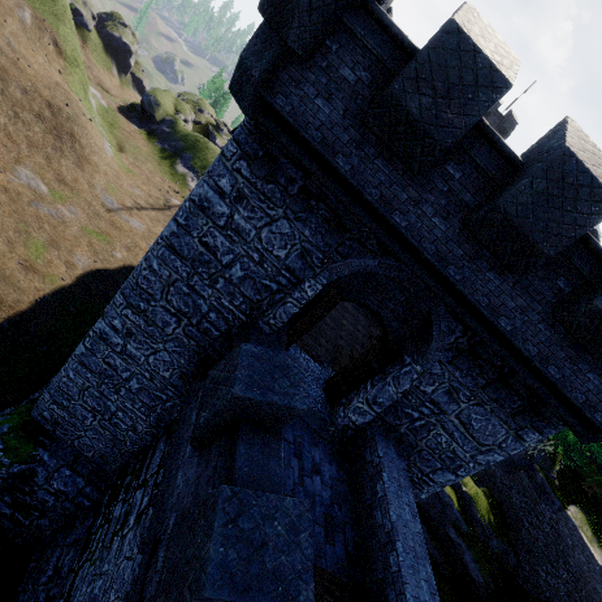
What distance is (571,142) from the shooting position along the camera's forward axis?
6.76 meters

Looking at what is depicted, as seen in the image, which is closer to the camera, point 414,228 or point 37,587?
point 414,228

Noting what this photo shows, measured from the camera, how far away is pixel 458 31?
20.3 feet

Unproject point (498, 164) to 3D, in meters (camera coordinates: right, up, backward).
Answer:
(3.32, 2.31, -7.31)

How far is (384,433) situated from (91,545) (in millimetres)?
8808

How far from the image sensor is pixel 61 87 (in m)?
28.0

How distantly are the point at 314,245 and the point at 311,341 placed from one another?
4952 mm

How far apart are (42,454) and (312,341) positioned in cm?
940

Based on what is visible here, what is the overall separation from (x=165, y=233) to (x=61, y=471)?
912 cm

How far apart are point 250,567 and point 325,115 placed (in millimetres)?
7008

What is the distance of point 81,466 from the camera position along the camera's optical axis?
13325 mm

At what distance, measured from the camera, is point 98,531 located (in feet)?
38.0

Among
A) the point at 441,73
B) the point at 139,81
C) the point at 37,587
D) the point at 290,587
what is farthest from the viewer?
the point at 139,81

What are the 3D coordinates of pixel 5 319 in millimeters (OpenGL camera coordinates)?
(-12589, -776, -16924)

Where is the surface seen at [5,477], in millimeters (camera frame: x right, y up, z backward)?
(-9337, -5582, -12498)

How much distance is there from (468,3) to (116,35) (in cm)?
5912

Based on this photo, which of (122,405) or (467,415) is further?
(122,405)

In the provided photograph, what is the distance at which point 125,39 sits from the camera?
52.7 m

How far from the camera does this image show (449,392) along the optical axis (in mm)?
9903

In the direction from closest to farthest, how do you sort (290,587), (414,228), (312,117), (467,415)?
1. (290,587)
2. (312,117)
3. (414,228)
4. (467,415)

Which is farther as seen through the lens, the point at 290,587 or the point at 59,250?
the point at 59,250

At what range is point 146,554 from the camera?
723 centimetres

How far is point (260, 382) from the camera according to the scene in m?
7.39
